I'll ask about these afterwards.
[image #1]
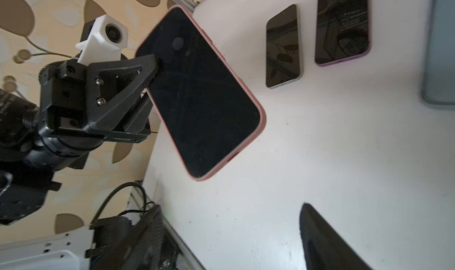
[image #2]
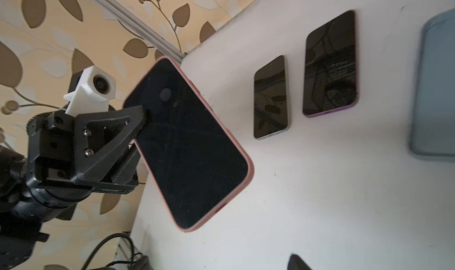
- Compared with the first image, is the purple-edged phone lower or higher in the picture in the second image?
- Lower.
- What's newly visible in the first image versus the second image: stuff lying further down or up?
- Down.
